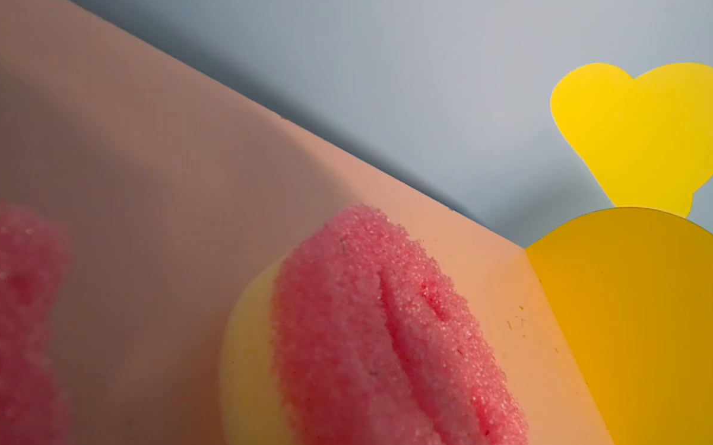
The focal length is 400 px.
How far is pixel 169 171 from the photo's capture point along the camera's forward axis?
14.5 cm

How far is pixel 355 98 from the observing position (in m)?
0.386

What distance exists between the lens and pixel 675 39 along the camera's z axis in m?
0.326

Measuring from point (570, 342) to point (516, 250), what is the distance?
0.296ft

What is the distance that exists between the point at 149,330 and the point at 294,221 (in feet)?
0.238

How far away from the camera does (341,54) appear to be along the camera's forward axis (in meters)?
0.361

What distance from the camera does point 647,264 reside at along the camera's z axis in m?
0.297

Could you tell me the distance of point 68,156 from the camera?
12.5cm

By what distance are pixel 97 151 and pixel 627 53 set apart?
1.287ft

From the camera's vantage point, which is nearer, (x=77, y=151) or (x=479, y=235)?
(x=77, y=151)

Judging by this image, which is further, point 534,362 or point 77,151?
point 534,362

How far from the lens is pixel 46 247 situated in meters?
0.072

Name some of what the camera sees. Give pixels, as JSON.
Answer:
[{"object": "sponge", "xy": [395, 377]}]

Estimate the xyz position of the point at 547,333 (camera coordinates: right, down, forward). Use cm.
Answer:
(16.0, 8.7, 30.9)

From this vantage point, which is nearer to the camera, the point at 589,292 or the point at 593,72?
the point at 589,292

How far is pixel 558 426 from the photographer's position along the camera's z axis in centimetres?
24.0

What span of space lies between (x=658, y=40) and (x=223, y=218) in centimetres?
38.2

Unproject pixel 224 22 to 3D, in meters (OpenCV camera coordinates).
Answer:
(-0.104, -0.149, 0.353)
